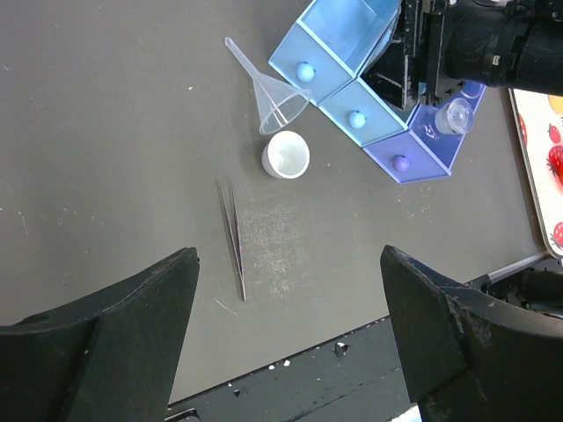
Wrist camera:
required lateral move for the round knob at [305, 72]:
right
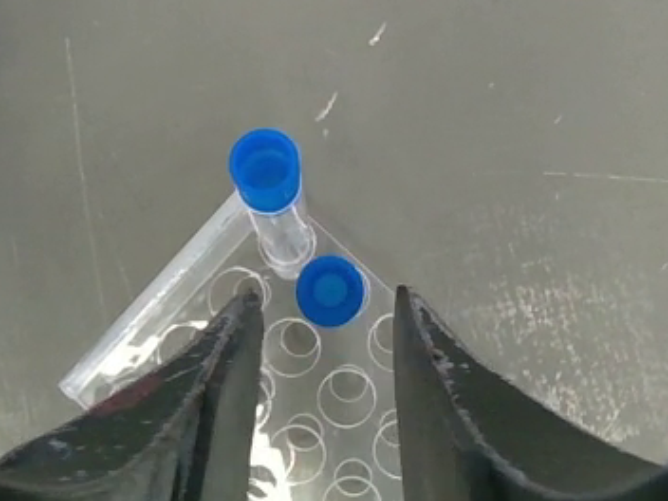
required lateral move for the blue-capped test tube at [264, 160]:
left
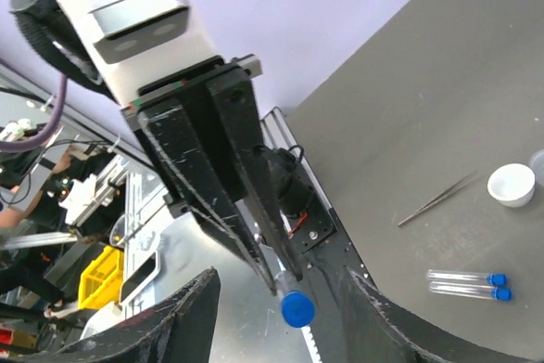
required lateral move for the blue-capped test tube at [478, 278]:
right
